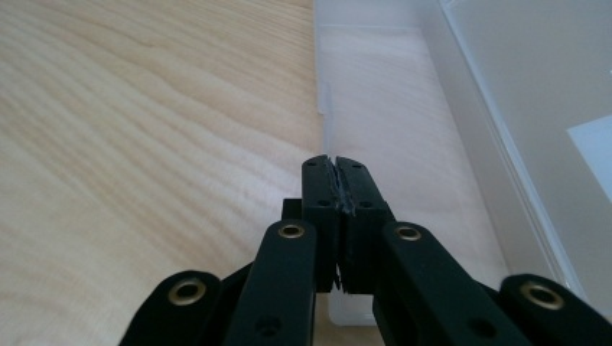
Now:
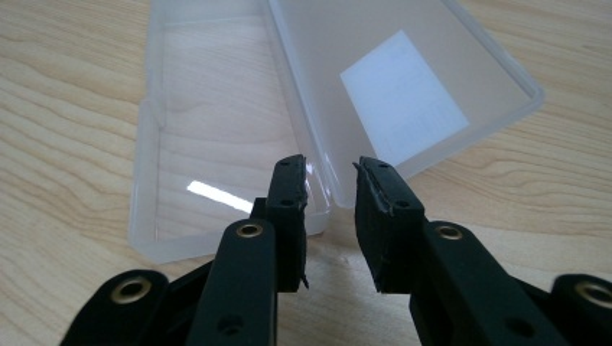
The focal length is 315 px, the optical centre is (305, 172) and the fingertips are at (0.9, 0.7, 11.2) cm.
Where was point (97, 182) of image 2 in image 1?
[242, 237]
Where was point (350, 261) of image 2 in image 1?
out of view
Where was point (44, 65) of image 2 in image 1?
[175, 77]
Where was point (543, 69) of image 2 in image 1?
out of view
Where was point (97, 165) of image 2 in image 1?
[241, 214]
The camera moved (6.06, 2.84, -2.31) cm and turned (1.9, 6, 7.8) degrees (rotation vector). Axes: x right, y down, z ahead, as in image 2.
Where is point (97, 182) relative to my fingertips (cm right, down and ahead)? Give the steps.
Match in image 1: (242, 237)
Lens distortion: small
Without the rotation = (242, 237) rotated by (-1.9, -6, -7.8) degrees = (217, 260)
Shift in x = 217 - 97 = 120 px
Pixels from centre = 217 - 305 = -88 px
Depth = (focal length · move right - pixels from centre · move ahead) / shift = (315 · 6.06 - (-88) · (-2.31)) / 120 = (1908.9 - 203.28) / 120 = 1705.62 / 120 = 14.2 cm
Right of the camera = (x - centre x) · depth / focal length = (97 - 305) · 14.2 / 315 = -9.4 cm
Down from the camera = (y - centre y) · depth / focal length = (182 - 172) · 14.2 / 315 = 0.5 cm
Offset = (right, down, depth) - fingertips = (-9.4, 0.5, 14.2) - (0.9, 0.7, 11.2) = (-10.3, -0.2, 3.0) cm
Between the fingers? no
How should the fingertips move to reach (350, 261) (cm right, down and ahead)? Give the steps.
Match in image 1: out of view, so can't triangulate
Estimated depth ≈ 12.4 cm
Right of the camera = (x - centre x) · depth / focal length = (350 - 305) · 12.4 / 315 = 1.8 cm
Down from the camera = (y - centre y) · depth / focal length = (261 - 172) · 12.4 / 315 = 3.5 cm
Offset = (right, down, depth) - fingertips = (1.8, 3.5, 12.4) - (0.9, 0.7, 11.2) = (0.9, 2.8, 1.2) cm
Between the fingers? no
